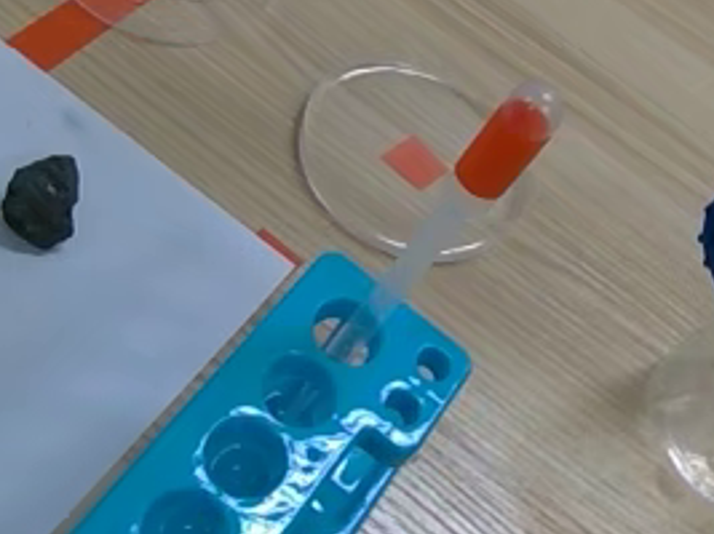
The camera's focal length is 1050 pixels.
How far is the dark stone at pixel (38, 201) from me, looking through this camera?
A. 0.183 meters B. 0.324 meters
B. 0.324 meters
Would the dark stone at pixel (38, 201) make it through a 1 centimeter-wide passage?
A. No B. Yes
A. No
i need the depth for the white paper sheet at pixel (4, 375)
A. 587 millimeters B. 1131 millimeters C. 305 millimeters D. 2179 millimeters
C. 305 millimeters
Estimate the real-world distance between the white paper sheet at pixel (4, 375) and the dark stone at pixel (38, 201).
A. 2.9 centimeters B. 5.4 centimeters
B. 5.4 centimeters
